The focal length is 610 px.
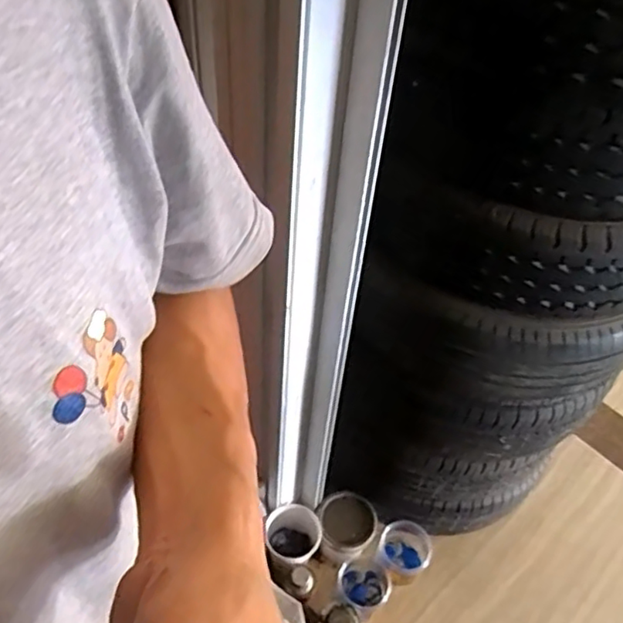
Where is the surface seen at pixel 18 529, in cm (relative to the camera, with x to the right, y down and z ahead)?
(-11.3, 8.4, 23.8)

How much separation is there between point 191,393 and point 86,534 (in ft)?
0.262

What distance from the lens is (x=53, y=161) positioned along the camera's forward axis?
212mm

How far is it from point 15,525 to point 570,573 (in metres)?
1.451

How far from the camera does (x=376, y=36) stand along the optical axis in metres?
0.557

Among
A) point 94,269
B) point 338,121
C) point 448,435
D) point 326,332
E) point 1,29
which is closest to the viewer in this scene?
point 1,29

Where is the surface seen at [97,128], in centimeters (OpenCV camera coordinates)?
(-8.3, -7.1, 23.7)

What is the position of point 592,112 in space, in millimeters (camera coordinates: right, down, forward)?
(280, -199, 606)

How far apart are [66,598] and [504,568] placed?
4.311 ft

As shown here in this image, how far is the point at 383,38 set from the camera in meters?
0.554

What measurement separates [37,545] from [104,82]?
186 millimetres

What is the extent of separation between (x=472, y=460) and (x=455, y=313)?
34.7cm

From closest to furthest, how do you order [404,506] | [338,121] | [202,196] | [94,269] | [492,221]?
[94,269] < [202,196] < [338,121] < [492,221] < [404,506]

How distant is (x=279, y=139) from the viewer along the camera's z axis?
2.124ft

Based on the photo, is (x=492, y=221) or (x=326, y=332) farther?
(x=326, y=332)

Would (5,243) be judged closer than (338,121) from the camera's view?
Yes

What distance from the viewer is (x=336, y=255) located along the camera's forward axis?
77.8 centimetres

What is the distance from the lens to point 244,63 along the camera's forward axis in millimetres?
624

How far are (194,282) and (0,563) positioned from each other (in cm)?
16.6

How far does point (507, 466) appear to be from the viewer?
114.4 cm

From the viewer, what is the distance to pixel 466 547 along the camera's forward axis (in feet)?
4.593

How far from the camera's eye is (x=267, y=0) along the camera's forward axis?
1.832ft

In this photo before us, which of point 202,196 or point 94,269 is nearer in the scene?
point 94,269
